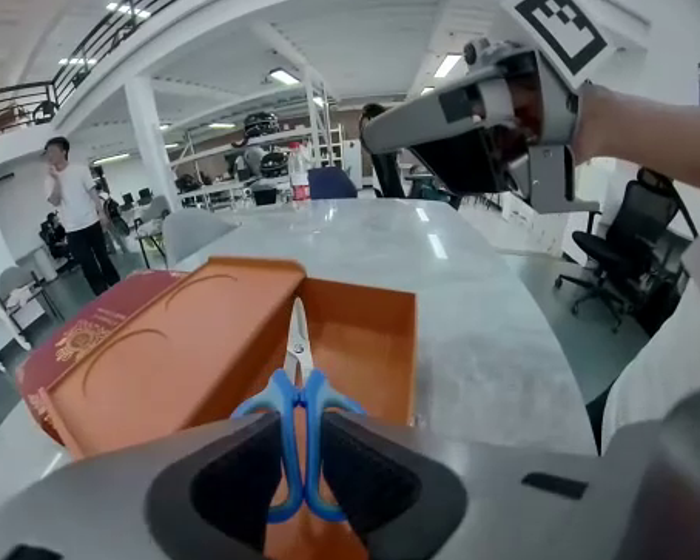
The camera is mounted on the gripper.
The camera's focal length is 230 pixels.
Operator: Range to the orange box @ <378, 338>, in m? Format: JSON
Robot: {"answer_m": 0.248}
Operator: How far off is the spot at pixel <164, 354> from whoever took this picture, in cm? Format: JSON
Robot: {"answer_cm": 13.9}
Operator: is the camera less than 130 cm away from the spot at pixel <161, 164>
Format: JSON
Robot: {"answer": false}
